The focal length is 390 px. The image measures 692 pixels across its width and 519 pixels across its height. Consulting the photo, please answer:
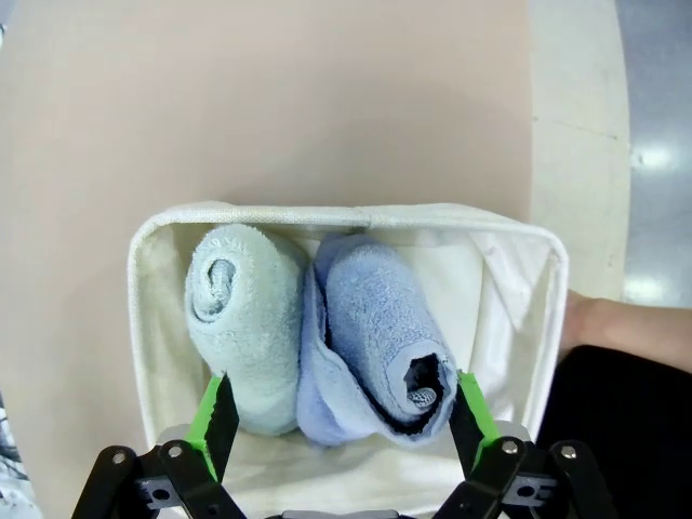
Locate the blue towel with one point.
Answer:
(378,335)

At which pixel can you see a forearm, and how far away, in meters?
(606, 323), 0.359 meters

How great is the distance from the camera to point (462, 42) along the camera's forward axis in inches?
12.78

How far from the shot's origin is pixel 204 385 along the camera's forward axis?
28.1cm

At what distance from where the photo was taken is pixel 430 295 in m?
0.348

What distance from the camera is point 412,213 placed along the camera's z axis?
235mm

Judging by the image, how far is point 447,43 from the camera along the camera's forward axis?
32.4 centimetres

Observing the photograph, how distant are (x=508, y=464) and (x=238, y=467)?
0.877ft

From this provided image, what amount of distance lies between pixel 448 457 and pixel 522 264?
171mm

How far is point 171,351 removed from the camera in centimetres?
23.4

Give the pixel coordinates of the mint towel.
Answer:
[243, 315]

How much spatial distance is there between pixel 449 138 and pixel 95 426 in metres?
0.469

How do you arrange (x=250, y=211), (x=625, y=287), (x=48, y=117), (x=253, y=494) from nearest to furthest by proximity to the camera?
(x=250, y=211) → (x=253, y=494) → (x=48, y=117) → (x=625, y=287)

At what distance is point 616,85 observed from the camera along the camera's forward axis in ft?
4.083

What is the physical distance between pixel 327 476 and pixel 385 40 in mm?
375

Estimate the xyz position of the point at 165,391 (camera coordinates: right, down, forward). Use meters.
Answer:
(-0.116, 0.081, 0.227)

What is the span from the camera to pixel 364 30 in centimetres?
31.6

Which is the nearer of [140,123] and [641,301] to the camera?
[140,123]

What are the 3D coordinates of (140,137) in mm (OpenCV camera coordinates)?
(-187, -117, 312)

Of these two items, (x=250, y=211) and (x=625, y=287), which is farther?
(x=625, y=287)
